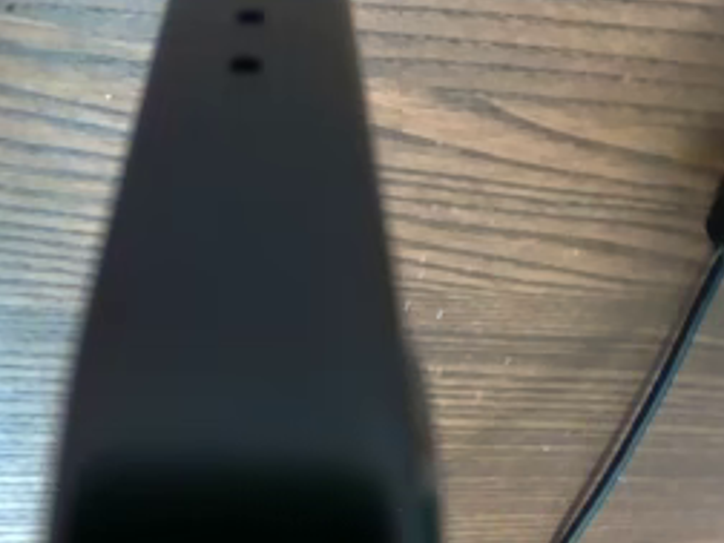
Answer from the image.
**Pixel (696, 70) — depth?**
It's 29.4 cm away.

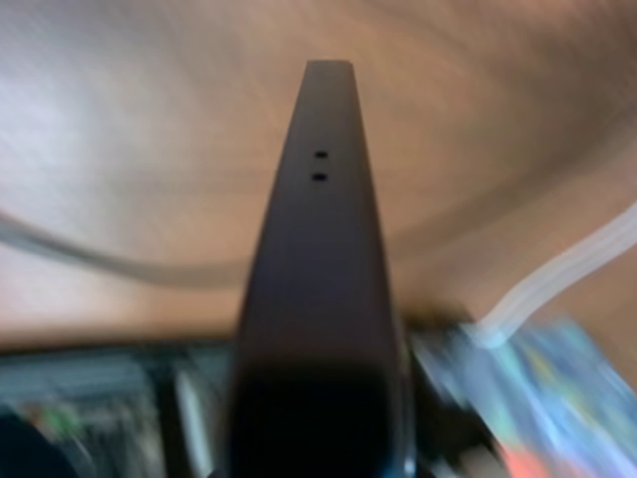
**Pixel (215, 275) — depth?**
It's 32.6 cm away.

